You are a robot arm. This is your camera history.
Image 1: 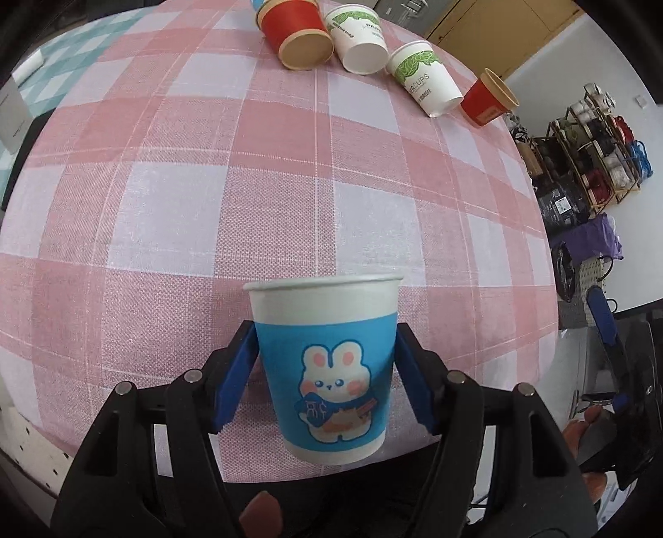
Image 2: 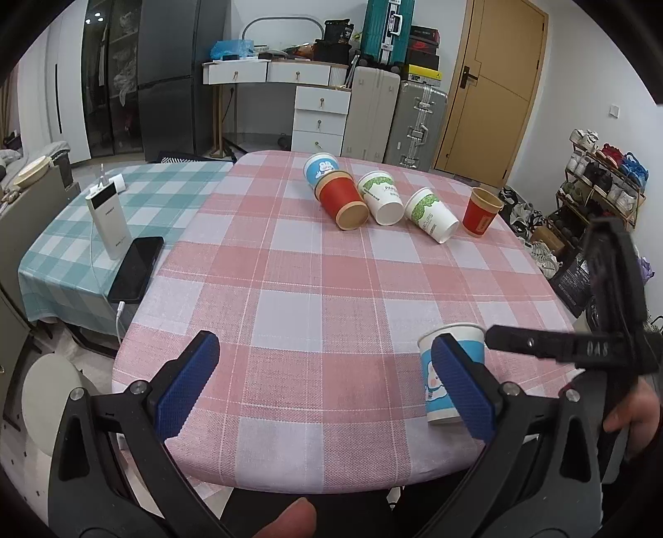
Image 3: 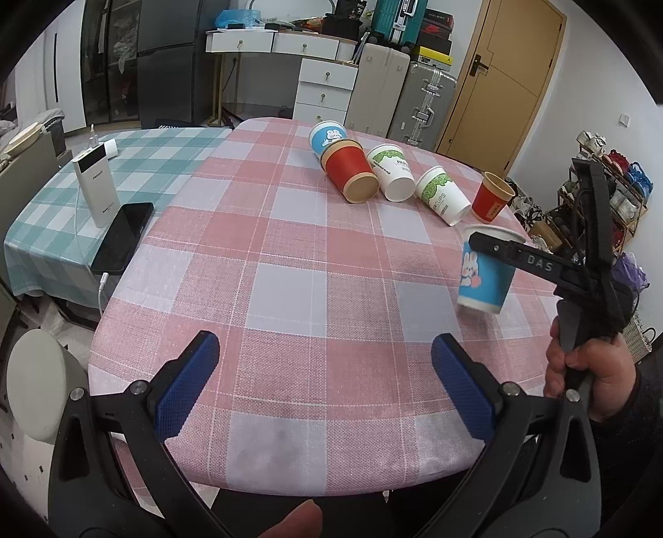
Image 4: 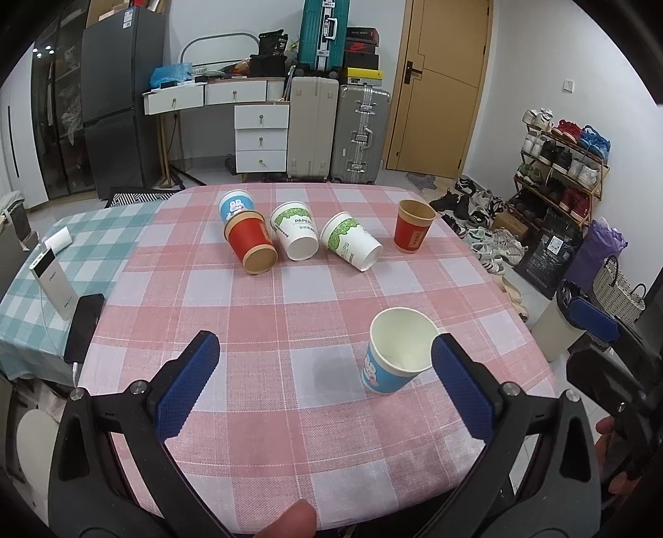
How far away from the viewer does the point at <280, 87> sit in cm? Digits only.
135
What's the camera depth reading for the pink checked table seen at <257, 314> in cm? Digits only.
33
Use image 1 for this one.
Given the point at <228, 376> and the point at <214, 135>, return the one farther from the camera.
point at <214, 135>
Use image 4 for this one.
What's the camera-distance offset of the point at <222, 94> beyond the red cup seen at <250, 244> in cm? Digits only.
89
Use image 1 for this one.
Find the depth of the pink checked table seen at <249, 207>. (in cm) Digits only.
16
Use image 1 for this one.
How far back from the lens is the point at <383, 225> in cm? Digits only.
19
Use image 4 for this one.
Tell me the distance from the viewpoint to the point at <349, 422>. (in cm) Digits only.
23
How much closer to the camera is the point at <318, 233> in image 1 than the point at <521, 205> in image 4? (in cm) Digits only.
132
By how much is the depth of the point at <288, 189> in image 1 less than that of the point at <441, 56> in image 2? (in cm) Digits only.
129
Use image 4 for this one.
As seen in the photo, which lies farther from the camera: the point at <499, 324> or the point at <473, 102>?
point at <473, 102>
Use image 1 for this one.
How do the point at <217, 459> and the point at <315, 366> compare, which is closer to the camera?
point at <315, 366>
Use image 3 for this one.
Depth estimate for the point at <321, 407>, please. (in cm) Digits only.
18
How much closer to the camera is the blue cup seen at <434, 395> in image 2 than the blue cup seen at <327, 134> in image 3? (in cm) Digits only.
23
